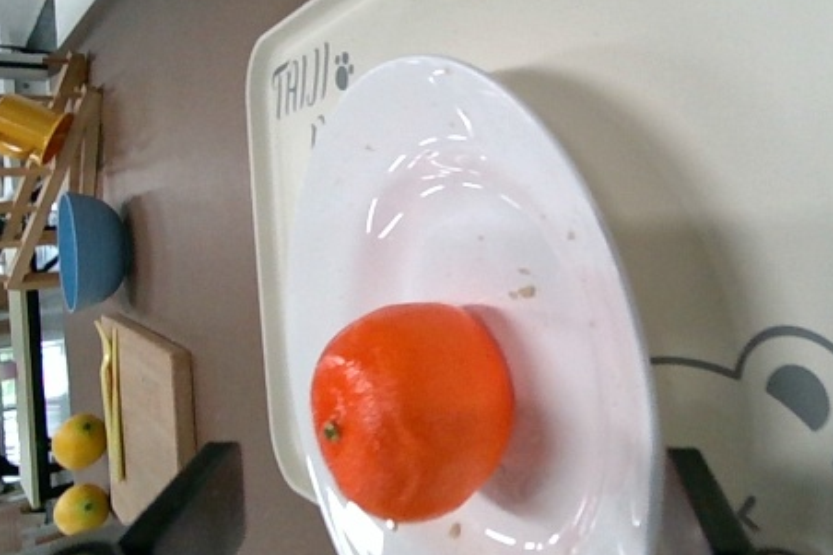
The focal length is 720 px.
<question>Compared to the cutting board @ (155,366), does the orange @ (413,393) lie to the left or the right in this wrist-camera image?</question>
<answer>Right</answer>
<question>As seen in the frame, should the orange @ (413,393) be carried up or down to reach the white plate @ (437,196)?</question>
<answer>Up</answer>
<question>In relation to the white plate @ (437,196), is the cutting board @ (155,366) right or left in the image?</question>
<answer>Left</answer>
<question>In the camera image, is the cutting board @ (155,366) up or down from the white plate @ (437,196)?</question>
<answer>Down</answer>
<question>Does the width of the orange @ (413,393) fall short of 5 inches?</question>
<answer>Yes</answer>
